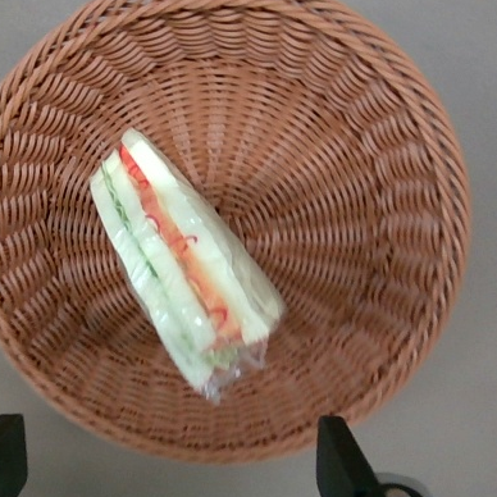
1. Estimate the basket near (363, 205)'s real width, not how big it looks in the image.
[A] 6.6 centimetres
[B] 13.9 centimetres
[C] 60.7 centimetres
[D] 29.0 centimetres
[D] 29.0 centimetres
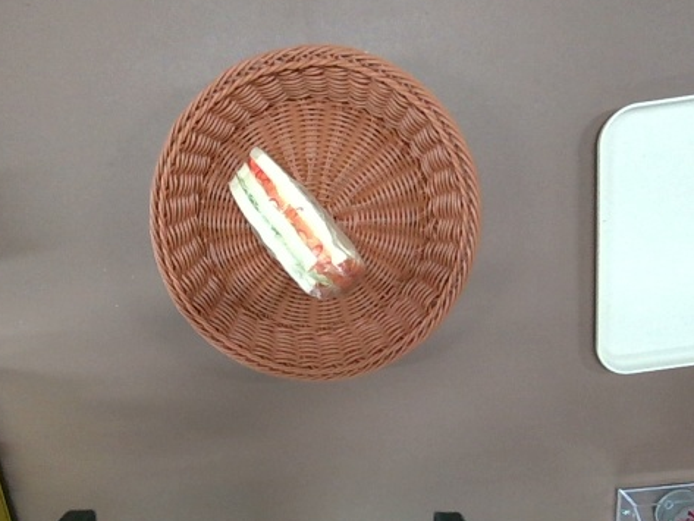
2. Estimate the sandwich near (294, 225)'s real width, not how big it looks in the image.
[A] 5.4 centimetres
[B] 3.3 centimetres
[A] 5.4 centimetres
